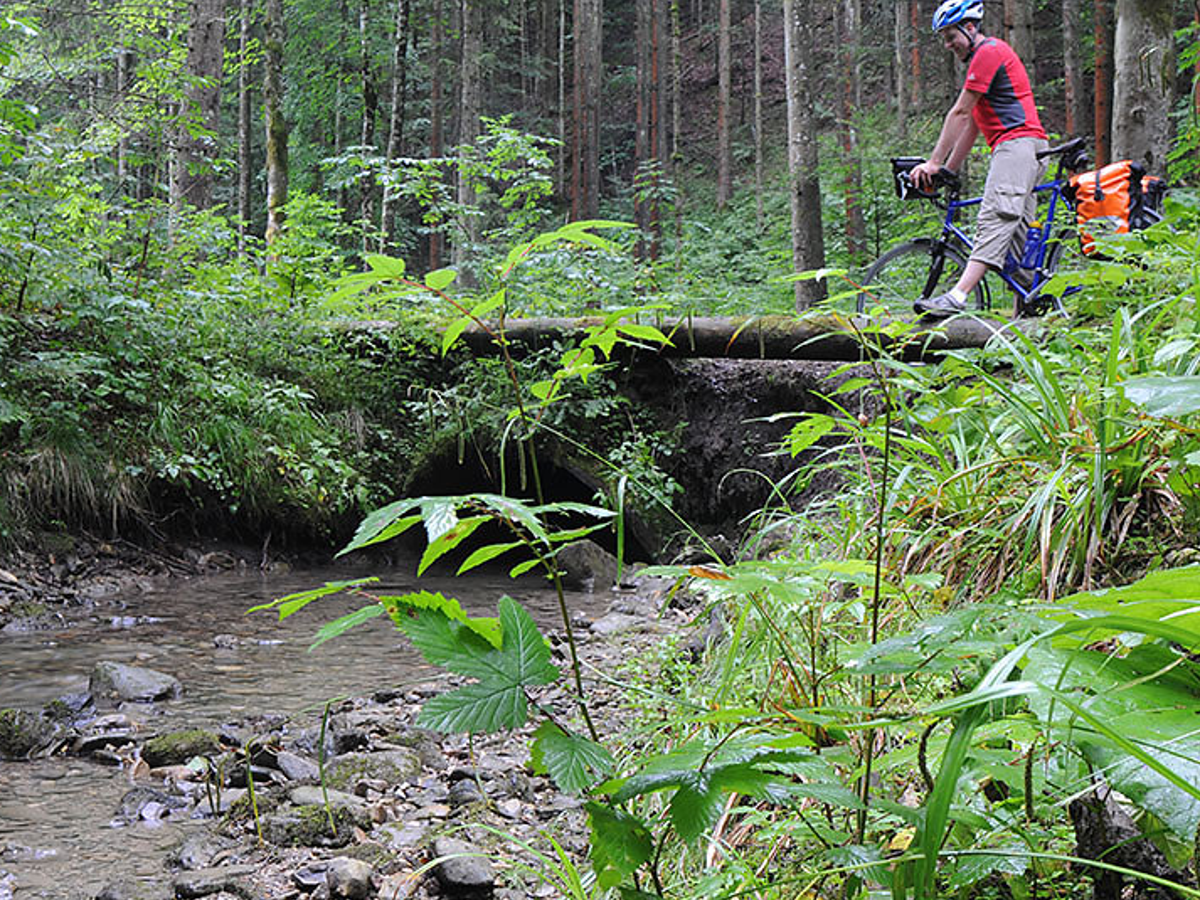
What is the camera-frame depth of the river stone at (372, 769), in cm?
396.5
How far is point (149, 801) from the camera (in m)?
3.695
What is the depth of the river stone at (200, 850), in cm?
328.1
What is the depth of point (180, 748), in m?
4.164
